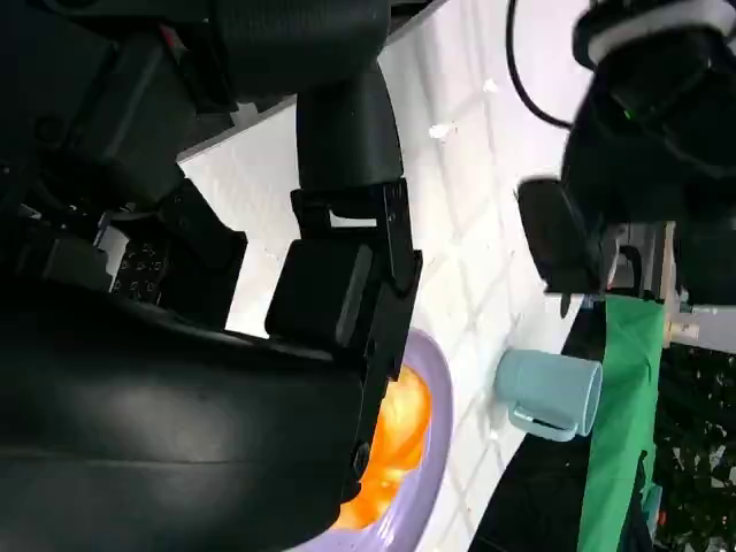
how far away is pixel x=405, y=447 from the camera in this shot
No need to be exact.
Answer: 35 centimetres
